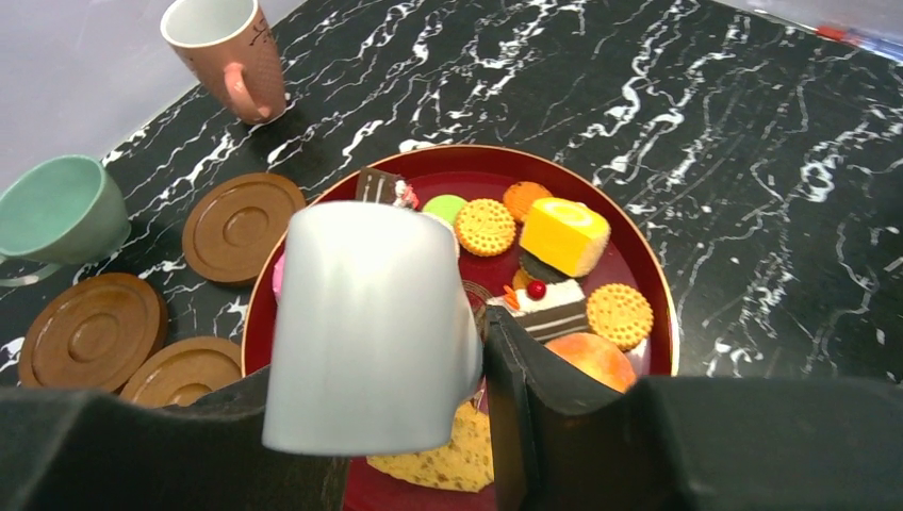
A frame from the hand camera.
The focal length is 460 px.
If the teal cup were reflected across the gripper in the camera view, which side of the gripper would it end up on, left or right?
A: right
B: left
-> A
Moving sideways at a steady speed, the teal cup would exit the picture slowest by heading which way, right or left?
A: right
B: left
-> A
